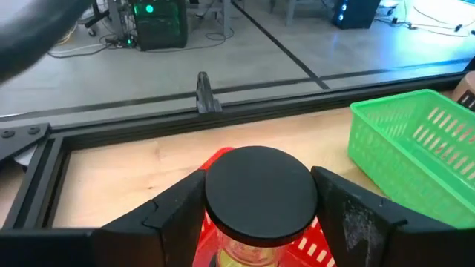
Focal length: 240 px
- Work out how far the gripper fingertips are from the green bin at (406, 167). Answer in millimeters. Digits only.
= 146
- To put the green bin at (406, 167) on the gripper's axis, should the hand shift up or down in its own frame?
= down
